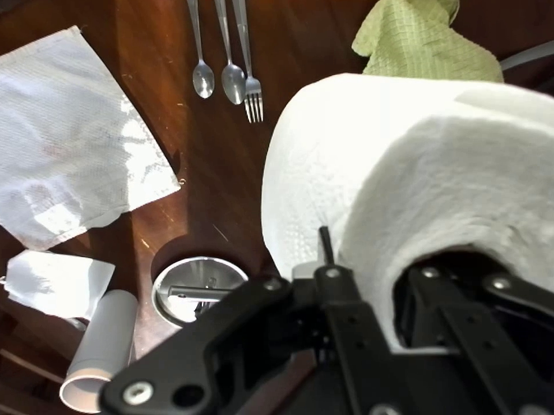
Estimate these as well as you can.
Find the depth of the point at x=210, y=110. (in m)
0.630
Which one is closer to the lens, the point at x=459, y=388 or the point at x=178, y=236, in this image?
point at x=459, y=388
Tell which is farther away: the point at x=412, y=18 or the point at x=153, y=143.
point at x=153, y=143
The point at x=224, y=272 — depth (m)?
0.784
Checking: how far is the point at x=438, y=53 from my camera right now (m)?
0.548
